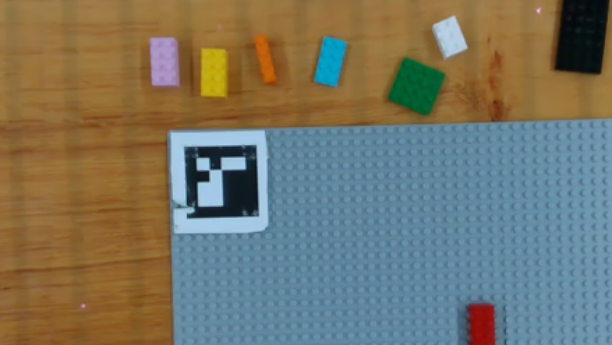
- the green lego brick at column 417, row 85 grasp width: 1.2 in
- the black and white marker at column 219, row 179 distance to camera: 16.9 in
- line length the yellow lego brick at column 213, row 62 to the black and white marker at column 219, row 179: 3.1 in
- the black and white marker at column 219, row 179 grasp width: 2.5 in
